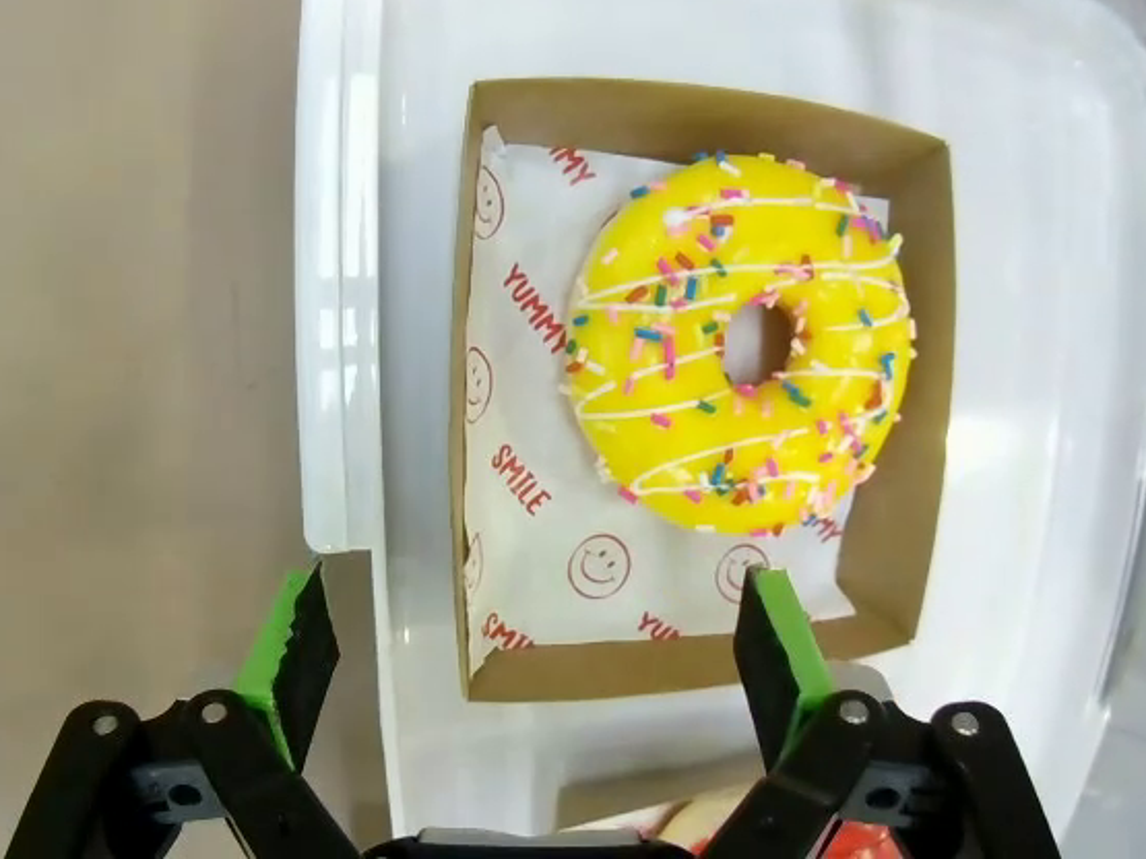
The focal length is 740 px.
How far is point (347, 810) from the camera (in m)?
0.20
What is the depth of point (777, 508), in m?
0.17
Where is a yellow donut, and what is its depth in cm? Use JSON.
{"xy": [731, 234], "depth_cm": 15.8}
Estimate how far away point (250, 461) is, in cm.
18.7
